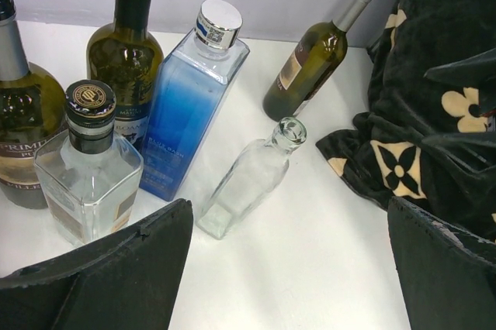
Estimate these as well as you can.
Q: What advance is still needed to bring the fingertips level with the wine bottle located at (313, 61)?
A: ~37.8 cm
Q: Can you see if the wine bottle located at (313, 61) is left of the fingertips?
A: No
Q: Please report the left/right offset of the dark bottle located at (124, 52) from the gripper.
A: Left: 16.1 cm
Q: The dark bottle located at (124, 52) is how far from the camera?
A: ~32.5 cm
